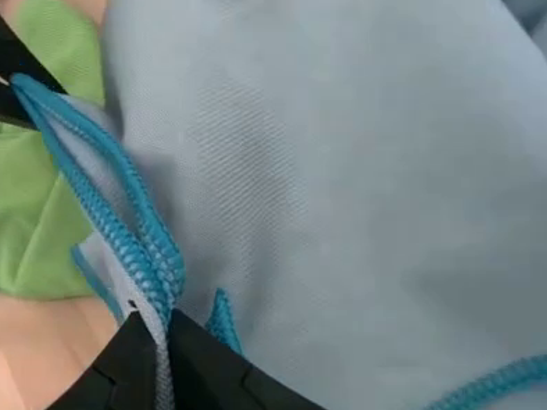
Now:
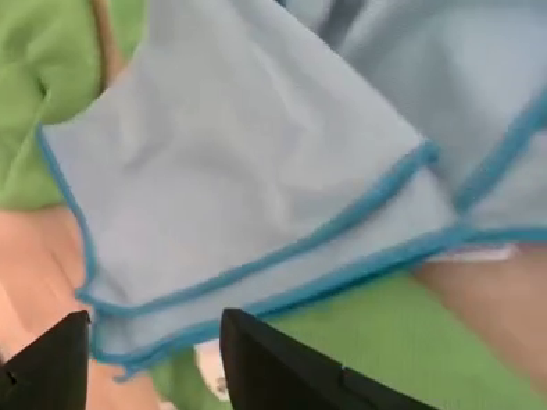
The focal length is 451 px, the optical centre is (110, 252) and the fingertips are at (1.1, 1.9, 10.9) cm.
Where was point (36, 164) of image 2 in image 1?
[49, 256]
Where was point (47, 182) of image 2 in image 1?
[64, 271]
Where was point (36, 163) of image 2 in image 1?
[49, 255]
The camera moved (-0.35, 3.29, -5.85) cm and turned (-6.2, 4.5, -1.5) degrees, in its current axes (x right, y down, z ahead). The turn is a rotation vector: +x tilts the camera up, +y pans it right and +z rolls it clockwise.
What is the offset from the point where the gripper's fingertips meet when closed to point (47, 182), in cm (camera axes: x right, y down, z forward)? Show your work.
In image 1: (64, 271)
Lens distortion: small
Corrected for the turn = (64, 271) rotated by (6.2, -4.5, 1.5) degrees = (28, 220)
Parallax in y = 220 - 182 = 38 px
Pixels from centre = 220 - 252 = -32 px
Depth = (focal length · move down - pixels from centre · move ahead) / parallax = (451 · 3.29 - (-32) · (-5.85)) / 38 = (1483.79 - 187.2) / 38 = 1296.59 / 38 = 34.1 cm
Right of the camera = (x - centre x) · depth / focal length = (47 - 110) · 34.1 / 451 = -4.8 cm
Down from the camera = (y - centre y) · depth / focal length = (182 - 252) · 34.1 / 451 = -5.3 cm
Offset = (right, down, depth) - fingertips = (-4.8, -5.3, 34.1) - (1.1, 1.9, 10.9) = (-5.9, -7.2, 23.2) cm
Between the fingers? no
